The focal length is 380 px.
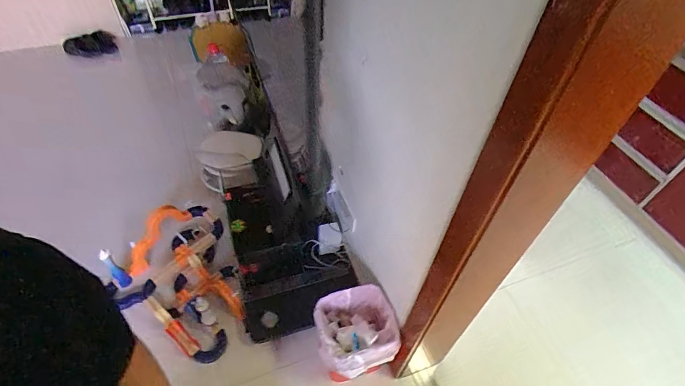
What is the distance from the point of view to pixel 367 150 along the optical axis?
1429 mm

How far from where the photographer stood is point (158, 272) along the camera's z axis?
1.57m

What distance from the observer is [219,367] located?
54.37 inches

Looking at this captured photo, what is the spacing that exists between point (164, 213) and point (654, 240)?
1.98 m

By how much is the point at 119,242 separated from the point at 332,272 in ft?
3.02

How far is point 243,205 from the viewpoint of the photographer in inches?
63.40

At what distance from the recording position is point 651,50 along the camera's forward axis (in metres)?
0.48

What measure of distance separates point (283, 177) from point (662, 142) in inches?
64.72

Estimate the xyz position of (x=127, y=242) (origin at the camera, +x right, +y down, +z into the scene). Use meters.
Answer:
(-0.882, 0.202, 1.580)

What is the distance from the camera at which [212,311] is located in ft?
4.78

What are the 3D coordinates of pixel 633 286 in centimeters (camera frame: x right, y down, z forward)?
(115.5, 37.0, 152.9)

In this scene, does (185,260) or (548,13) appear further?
(185,260)

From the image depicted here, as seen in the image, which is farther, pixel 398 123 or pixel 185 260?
pixel 185 260

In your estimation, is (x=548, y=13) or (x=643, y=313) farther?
(x=643, y=313)

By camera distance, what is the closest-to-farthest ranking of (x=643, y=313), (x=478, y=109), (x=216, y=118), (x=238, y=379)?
(x=478, y=109), (x=238, y=379), (x=643, y=313), (x=216, y=118)

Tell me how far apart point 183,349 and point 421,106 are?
119.7 centimetres

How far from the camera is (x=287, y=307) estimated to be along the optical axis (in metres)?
1.49

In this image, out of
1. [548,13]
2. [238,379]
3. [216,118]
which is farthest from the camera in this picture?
[216,118]

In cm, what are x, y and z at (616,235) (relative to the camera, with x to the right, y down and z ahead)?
(110.7, 17.3, 155.4)

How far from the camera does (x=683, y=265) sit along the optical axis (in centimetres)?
144.2

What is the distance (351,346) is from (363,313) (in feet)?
0.52

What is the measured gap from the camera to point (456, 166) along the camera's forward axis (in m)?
1.38

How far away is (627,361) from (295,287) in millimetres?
1349
